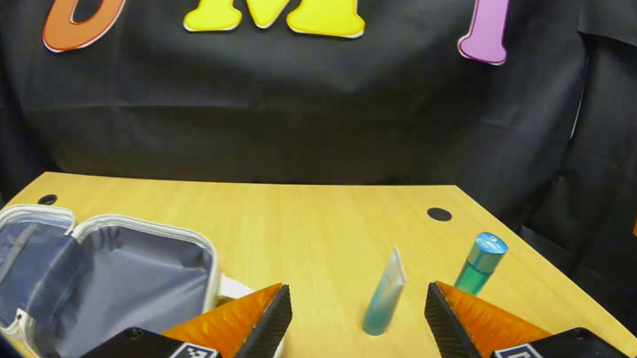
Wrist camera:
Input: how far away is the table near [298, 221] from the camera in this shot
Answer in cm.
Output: 47
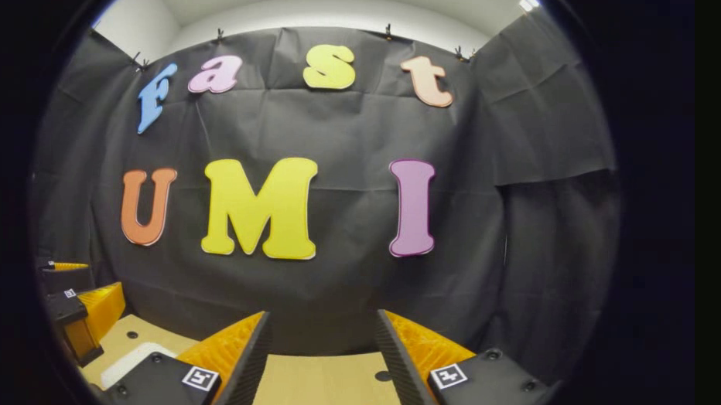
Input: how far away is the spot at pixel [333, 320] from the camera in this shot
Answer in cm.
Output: 70
